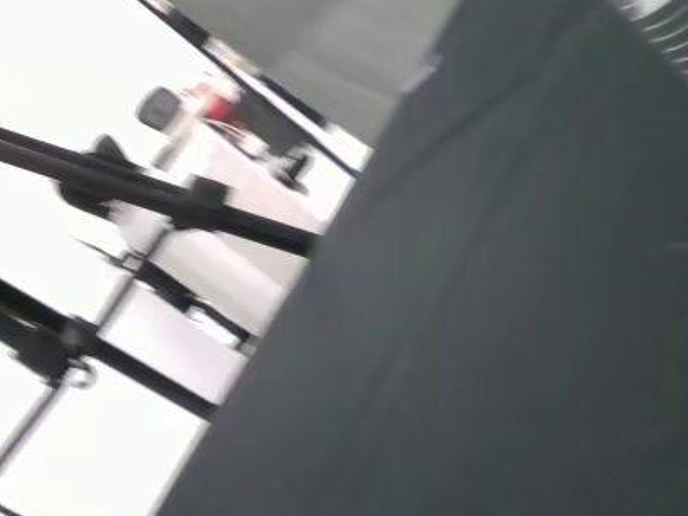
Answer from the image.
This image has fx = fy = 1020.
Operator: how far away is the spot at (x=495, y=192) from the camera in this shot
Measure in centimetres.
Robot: 45.1 cm
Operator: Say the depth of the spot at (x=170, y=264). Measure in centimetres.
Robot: 286.1 cm
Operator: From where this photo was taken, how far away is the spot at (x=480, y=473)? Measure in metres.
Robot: 0.295 m
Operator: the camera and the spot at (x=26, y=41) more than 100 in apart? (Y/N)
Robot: Y
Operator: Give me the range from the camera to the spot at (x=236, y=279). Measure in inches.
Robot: 112.7 in
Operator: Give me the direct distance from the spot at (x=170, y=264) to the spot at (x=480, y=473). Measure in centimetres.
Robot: 261.6 cm
